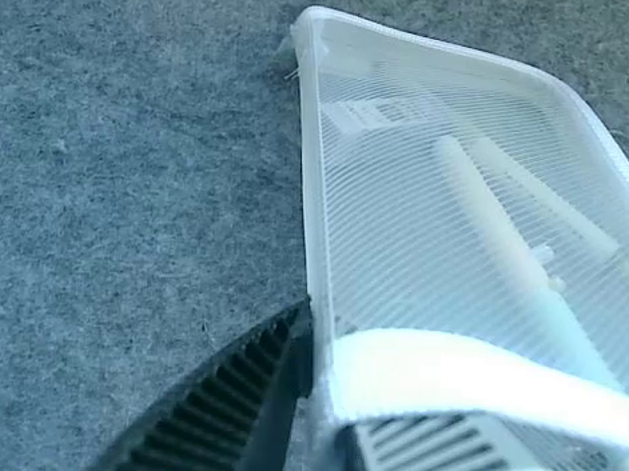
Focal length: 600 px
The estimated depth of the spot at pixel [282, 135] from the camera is 27.3 cm.
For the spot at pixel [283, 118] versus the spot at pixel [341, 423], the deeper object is the spot at pixel [283, 118].
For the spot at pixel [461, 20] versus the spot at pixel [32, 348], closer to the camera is the spot at pixel [32, 348].
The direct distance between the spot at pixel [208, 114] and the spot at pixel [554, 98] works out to 15.5 cm.
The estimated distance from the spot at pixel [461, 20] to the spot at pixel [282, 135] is 10.7 cm.
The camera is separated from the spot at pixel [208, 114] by 27.5 cm.
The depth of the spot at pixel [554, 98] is 26.4 cm.
